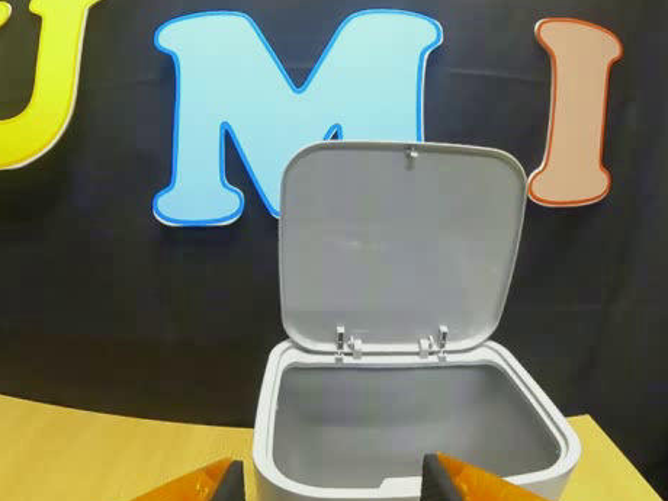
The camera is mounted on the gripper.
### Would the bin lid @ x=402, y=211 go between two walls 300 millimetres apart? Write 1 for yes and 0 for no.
1

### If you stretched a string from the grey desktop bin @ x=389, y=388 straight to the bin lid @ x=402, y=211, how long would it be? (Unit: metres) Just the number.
0.18

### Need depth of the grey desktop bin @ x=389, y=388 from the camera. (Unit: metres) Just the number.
0.40

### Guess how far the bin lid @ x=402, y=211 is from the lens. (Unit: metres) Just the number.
0.34

